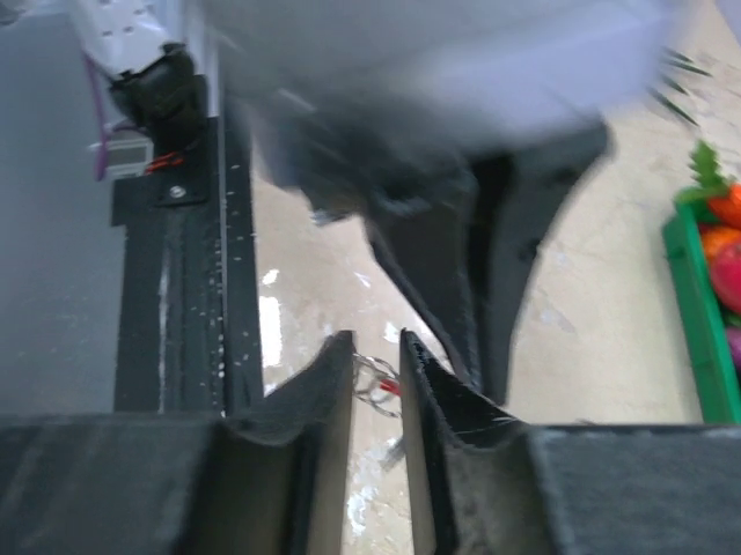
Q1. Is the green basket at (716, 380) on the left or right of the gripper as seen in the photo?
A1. right

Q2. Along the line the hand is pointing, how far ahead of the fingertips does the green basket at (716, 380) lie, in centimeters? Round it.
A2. 12 centimeters

